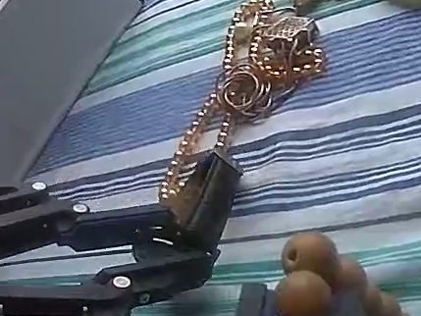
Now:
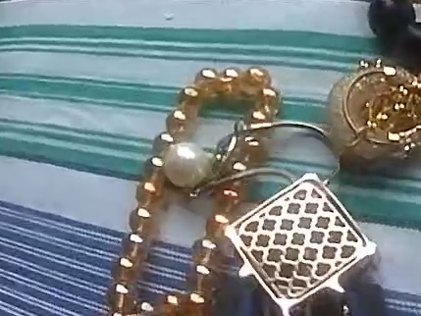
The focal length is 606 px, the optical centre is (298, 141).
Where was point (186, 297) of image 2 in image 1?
[246, 65]
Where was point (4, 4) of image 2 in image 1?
[143, 23]
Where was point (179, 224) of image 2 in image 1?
[241, 51]
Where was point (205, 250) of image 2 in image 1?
[251, 50]
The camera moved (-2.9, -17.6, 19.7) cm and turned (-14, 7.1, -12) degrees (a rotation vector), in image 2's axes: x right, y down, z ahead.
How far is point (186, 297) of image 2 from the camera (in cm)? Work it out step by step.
In image 1: (246, 65)
Lens distortion: too large to triangulate
Estimated depth ≈ 13.6 cm
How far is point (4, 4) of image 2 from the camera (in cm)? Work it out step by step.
In image 1: (143, 23)
Lens distortion: too large to triangulate
Estimated depth ≈ 21.0 cm
